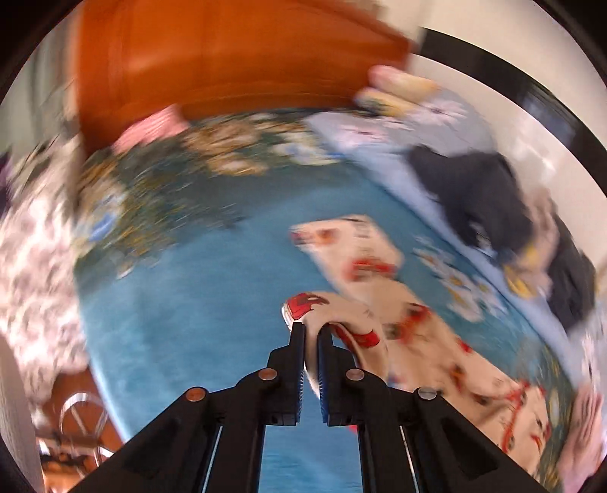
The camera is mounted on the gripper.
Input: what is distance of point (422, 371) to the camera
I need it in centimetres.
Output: 21.9
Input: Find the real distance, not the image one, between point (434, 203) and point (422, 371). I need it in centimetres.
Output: 31.8
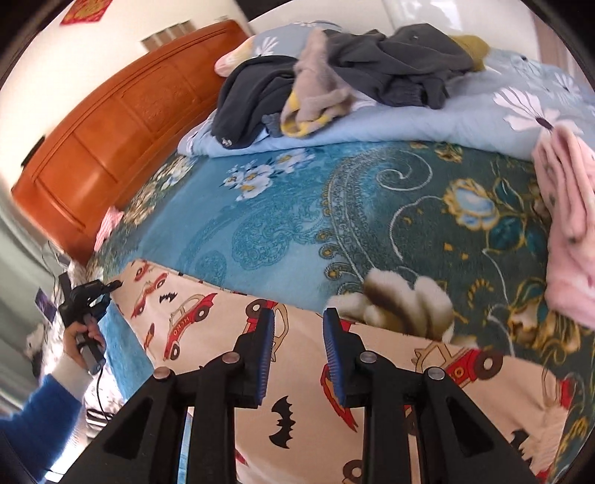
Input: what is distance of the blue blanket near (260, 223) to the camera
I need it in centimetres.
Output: 32.1
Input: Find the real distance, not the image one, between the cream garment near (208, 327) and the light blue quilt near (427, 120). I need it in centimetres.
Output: 39.8
